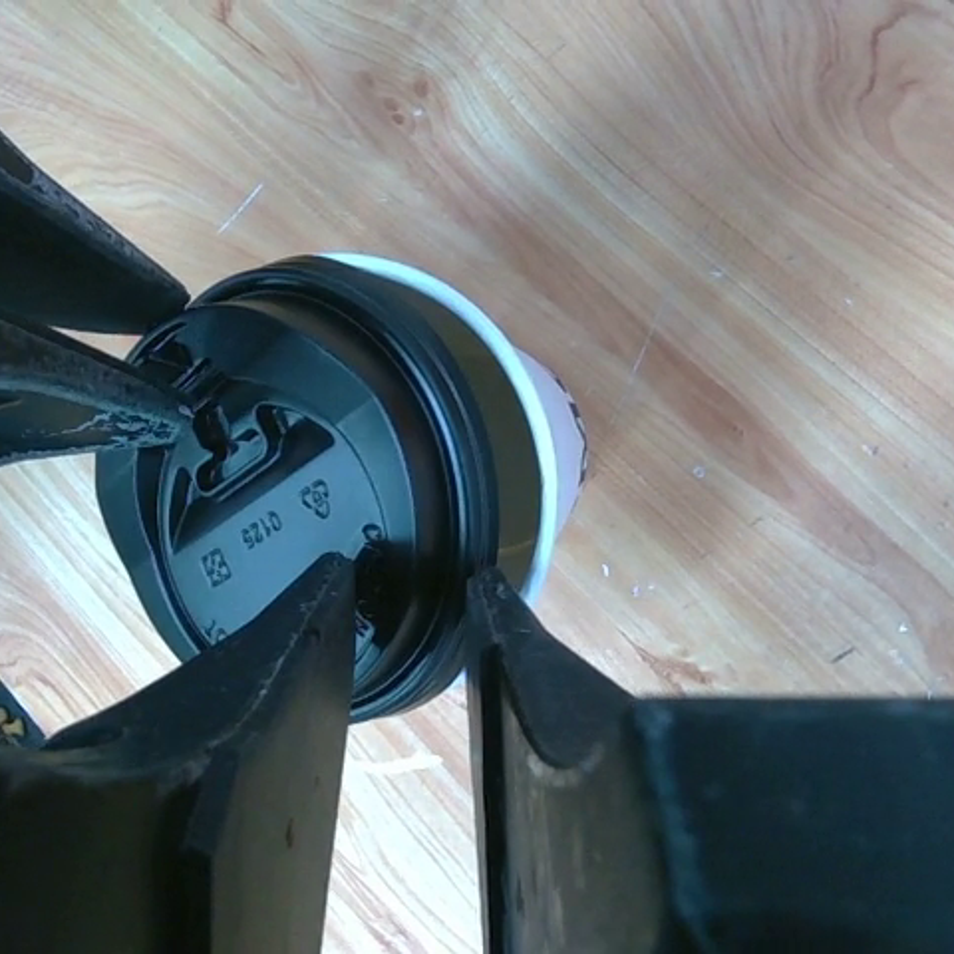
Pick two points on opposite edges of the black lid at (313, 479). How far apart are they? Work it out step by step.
Actual span ≈ 6.3 cm
Endpoints: (184, 438), (495, 537)
Apparent span = sqrt((495 - 184)^2 + (537 - 438)^2) = 326 px
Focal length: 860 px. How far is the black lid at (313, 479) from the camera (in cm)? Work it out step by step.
Depth = focal length * actual span / apparent span = 860 * 6.3 / 326 = 16.6 cm
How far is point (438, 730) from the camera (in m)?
0.283
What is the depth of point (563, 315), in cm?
25.7
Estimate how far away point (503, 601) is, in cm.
12.0
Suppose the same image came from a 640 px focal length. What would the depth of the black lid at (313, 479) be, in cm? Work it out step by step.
Depth = focal length * actual span / apparent span = 640 * 6.3 / 326 = 12.4 cm
